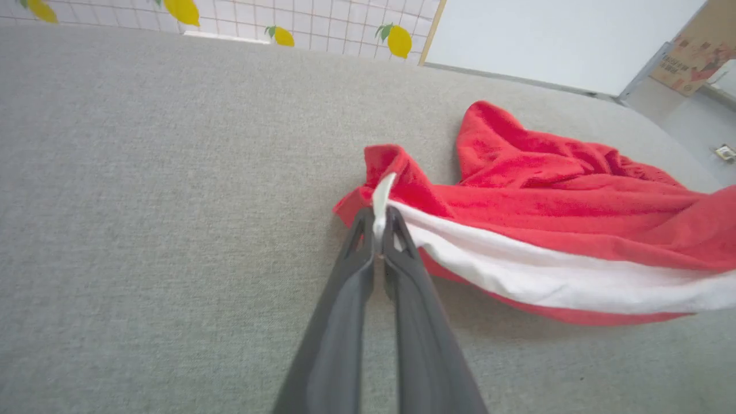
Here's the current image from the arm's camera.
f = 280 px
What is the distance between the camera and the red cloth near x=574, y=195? About 197 millimeters from the camera.
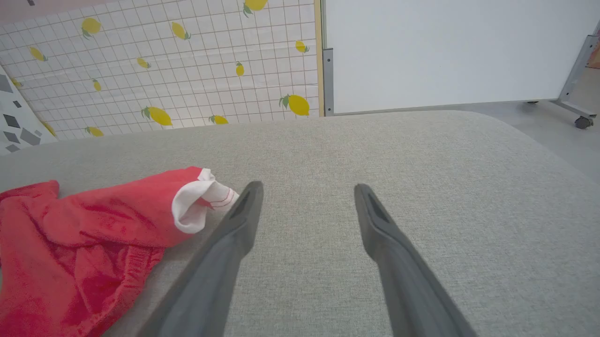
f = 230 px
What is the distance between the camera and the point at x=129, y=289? About 161 millimeters from the camera.
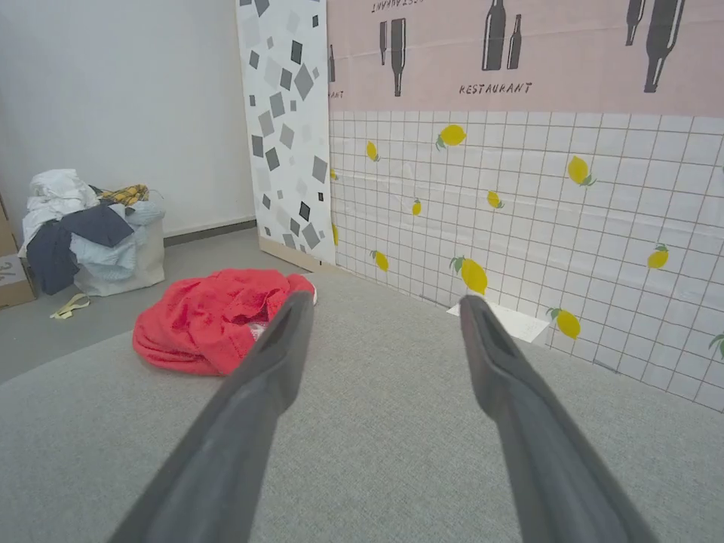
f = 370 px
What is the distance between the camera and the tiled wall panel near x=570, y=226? About 788 millimeters from the camera.
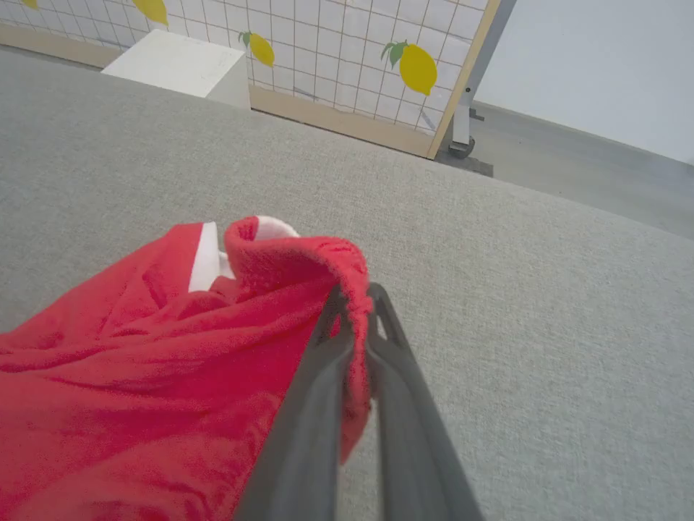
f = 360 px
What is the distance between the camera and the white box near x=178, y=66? About 704 millimeters from the camera.
